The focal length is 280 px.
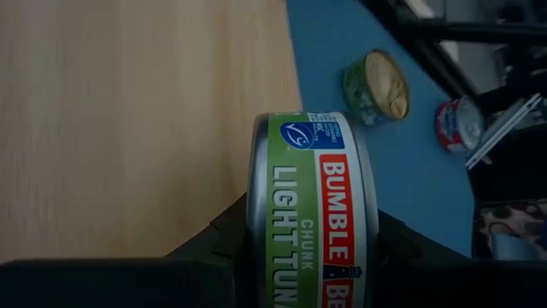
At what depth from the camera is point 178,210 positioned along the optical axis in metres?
0.133

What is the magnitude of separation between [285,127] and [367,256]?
4.2 cm

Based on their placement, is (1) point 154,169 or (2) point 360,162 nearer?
(2) point 360,162

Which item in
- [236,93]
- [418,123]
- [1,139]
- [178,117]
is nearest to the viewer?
[1,139]

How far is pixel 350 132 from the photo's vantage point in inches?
3.28

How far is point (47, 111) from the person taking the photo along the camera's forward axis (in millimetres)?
112

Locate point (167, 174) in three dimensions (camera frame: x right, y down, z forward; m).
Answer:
(-0.052, 0.009, 0.134)

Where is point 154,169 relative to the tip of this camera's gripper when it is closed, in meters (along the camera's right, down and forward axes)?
(-0.068, -0.013, 0.022)

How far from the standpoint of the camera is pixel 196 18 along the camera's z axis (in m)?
0.164

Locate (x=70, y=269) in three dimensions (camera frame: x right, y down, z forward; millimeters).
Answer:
(-26, 14, 35)

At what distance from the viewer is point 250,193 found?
0.075 meters

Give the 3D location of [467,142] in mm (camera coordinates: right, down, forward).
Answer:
(299, -23, 426)

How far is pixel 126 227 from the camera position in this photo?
119mm

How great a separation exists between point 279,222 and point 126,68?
0.114 m

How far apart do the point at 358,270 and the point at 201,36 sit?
15.2 cm

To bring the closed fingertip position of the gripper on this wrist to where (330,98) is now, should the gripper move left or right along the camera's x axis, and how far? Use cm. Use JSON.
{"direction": "right", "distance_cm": 4.9}

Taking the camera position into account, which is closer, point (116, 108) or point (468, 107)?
point (116, 108)

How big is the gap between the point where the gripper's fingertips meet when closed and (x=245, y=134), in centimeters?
7.1

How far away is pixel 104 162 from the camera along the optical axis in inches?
4.72

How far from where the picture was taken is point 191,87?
15.2cm

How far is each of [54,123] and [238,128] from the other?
8.7 cm

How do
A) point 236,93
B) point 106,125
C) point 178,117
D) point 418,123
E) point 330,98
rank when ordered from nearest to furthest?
point 106,125, point 178,117, point 236,93, point 330,98, point 418,123

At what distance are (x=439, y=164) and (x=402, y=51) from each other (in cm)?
18.6

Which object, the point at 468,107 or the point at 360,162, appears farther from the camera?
the point at 468,107

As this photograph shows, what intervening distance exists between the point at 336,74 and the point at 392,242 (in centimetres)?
27.9

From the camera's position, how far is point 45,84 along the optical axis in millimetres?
114

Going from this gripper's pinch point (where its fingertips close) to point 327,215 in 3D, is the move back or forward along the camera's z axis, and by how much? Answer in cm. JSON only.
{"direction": "back", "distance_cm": 3.9}
